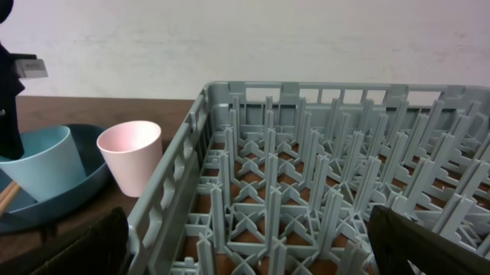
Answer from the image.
How much further along its pointing direction must the tool tip go to reach the level of the dark-blue plate at (29,213)?
A. 131 mm
B. 336 mm
C. 82 mm
D. 210 mm
Answer:
A.
Is the small light-blue cup at (47,172) at a distance of less than 400 mm from the tips of the gripper fingers?
A. Yes
B. No
Answer:
A.
